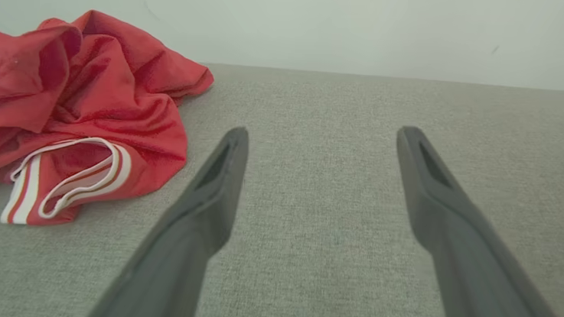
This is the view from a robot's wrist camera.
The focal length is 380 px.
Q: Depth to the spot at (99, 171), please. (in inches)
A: 10
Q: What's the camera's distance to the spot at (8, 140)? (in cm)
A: 25
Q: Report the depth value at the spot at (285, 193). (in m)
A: 0.26
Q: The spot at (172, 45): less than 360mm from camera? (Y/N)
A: N
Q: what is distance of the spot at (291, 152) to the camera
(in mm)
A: 301
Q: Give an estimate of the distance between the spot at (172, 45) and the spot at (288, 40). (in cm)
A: 20
